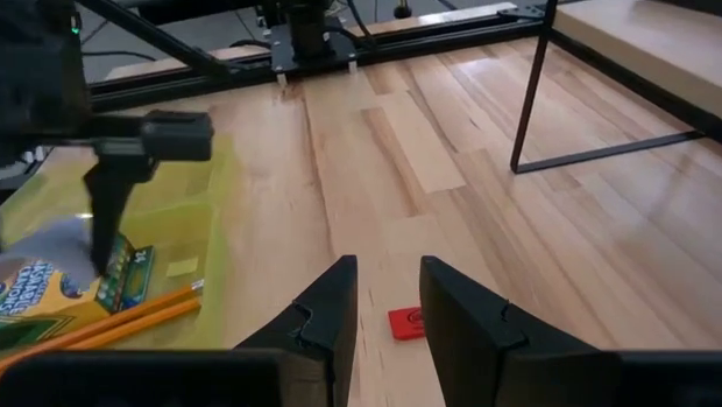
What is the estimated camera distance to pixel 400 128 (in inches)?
17.43

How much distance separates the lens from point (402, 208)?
34.4 cm

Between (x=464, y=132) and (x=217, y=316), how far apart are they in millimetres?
311

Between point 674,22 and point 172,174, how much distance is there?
44.5 centimetres

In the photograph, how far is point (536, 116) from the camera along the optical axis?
1.432ft

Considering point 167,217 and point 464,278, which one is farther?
point 167,217

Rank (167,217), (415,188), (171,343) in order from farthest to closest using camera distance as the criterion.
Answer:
(415,188) → (167,217) → (171,343)

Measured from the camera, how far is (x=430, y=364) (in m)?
0.238

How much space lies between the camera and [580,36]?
0.253 meters

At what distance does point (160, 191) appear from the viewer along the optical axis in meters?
0.393

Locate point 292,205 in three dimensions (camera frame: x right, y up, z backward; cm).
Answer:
(-6.5, -0.2, -36.1)

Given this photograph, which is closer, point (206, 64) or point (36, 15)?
point (36, 15)

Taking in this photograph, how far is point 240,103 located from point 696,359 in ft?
1.822

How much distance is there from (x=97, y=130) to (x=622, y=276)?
347 millimetres

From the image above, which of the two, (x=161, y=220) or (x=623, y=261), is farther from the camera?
(x=161, y=220)

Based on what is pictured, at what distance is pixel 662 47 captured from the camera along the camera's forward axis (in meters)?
0.210

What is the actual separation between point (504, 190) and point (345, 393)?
1.006ft

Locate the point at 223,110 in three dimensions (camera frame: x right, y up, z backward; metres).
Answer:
(-0.190, 0.128, -0.520)

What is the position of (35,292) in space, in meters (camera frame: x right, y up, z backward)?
(-0.241, -0.066, -0.275)

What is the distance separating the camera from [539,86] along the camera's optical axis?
48.5 centimetres

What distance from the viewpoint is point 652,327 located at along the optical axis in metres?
0.243

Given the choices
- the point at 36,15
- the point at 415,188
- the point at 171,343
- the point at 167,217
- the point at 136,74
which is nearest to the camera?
the point at 36,15

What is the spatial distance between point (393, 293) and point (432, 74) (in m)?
0.372
